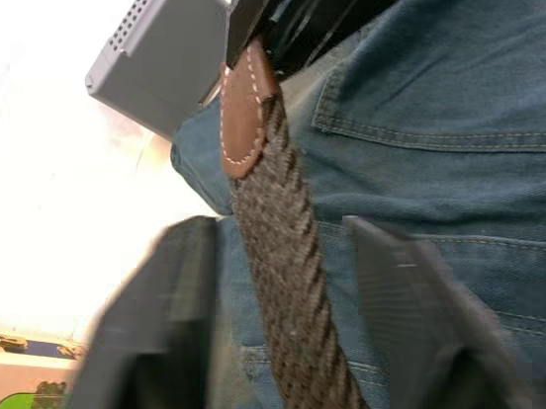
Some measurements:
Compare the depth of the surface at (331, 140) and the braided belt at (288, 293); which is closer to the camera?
the braided belt at (288, 293)
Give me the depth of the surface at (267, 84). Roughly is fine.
91 millimetres
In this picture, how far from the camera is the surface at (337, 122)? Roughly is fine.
278 millimetres
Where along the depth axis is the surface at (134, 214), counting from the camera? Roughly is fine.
617 millimetres
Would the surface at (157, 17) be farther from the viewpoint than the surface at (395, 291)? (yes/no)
yes
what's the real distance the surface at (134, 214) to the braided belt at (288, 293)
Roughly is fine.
580 millimetres
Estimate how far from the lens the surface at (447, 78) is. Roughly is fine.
248 millimetres
